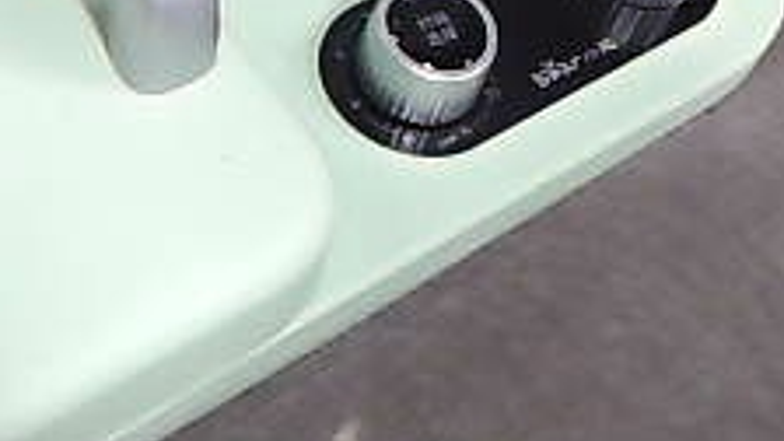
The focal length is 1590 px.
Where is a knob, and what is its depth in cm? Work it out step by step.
Pixel: (425, 36)
Edge pixels: (358, 52), (495, 52)
Size in pixels = 495 - 358 = 137 px
Physical size ≈ 3.4 cm
Distance = focal length × physical size / size in pixels = 1590 × 3.4 / 137 = 39.5 cm
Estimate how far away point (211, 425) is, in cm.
40.4
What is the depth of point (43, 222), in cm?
32.4
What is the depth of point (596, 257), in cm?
46.5
